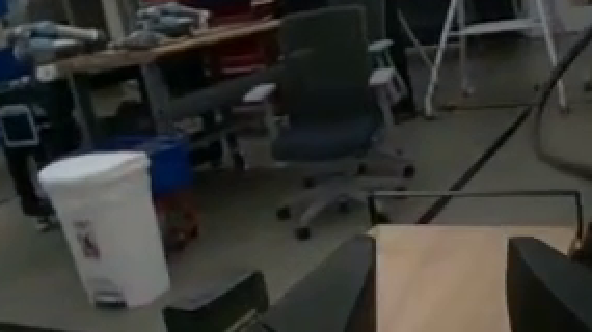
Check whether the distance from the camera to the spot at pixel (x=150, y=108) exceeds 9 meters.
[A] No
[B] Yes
[A] No
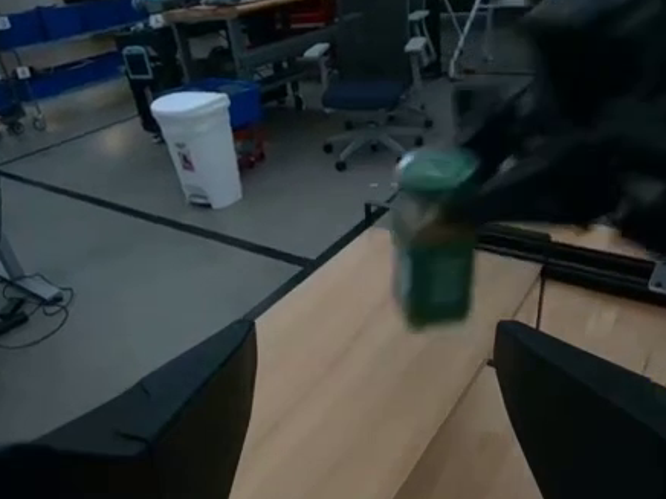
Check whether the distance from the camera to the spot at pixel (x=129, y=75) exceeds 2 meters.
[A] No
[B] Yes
[B] Yes
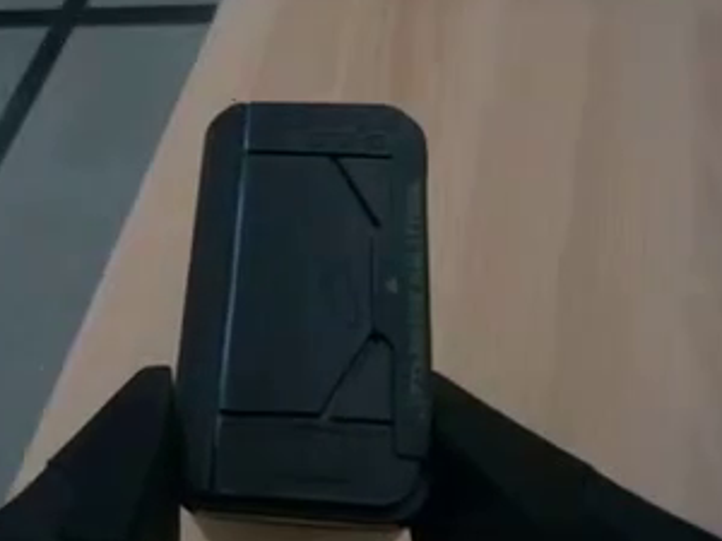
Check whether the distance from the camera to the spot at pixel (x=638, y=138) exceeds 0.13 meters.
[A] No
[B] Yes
[B] Yes
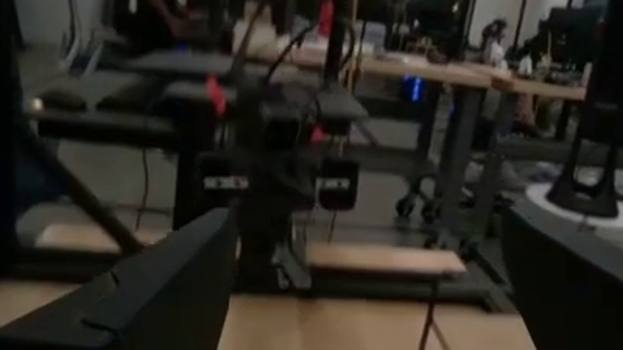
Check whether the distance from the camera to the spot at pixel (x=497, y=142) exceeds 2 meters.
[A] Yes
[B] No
[A] Yes
